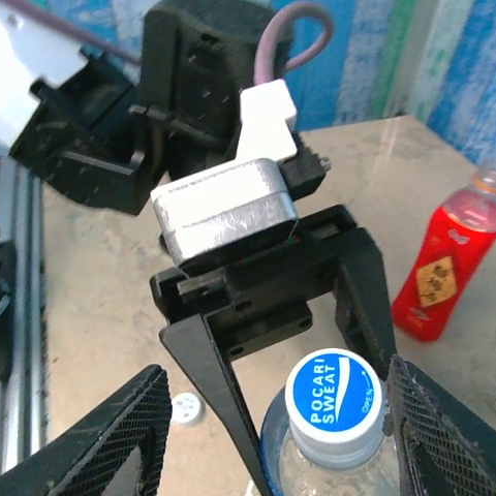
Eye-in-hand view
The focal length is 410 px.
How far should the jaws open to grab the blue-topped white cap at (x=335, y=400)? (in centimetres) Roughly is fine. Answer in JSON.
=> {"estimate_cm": 3}
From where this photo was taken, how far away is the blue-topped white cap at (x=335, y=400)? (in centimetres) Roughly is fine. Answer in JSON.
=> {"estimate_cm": 12}
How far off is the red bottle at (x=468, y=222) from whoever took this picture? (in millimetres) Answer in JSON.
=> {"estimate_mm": 342}
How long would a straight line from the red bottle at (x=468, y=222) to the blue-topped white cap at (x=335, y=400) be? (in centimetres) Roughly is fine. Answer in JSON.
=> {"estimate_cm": 28}
